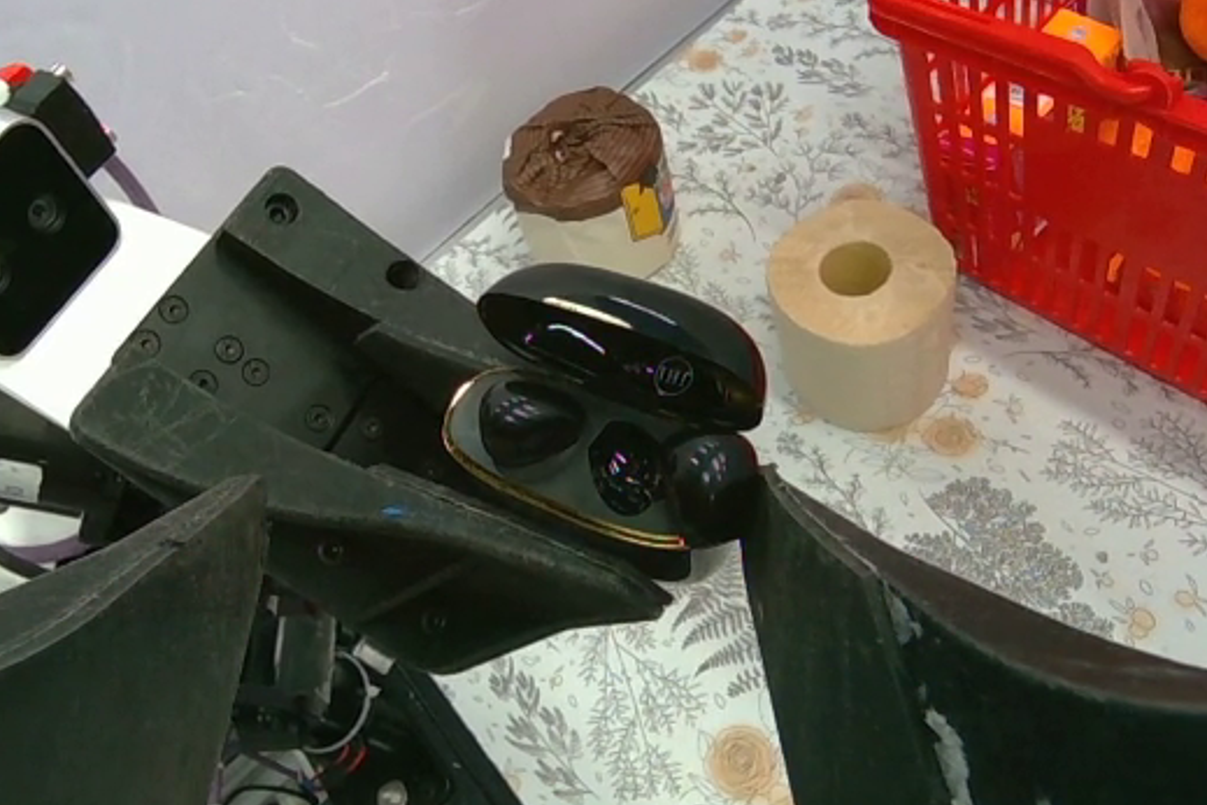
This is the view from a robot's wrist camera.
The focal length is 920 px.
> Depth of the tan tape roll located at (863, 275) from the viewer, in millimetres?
549 millimetres
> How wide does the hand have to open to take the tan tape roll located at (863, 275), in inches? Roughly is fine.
4 inches
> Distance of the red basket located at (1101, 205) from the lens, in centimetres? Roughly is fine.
46 centimetres
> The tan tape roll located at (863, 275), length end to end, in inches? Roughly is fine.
6 inches
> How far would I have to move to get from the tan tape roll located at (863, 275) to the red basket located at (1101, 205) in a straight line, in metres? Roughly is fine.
0.13 metres
